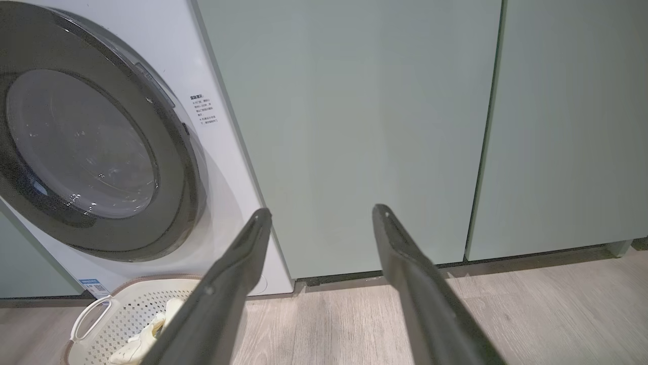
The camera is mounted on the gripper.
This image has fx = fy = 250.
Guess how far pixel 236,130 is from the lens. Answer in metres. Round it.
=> The depth is 0.43 metres.
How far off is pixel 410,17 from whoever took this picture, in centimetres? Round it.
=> About 34 centimetres from the camera.
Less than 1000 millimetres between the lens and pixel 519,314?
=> Yes
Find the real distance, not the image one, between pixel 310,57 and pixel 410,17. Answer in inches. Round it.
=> Around 6 inches.
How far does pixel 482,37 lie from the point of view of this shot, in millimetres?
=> Maybe 346 millimetres.
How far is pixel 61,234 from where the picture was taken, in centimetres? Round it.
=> Pixel 61,234 sits about 52 centimetres away.
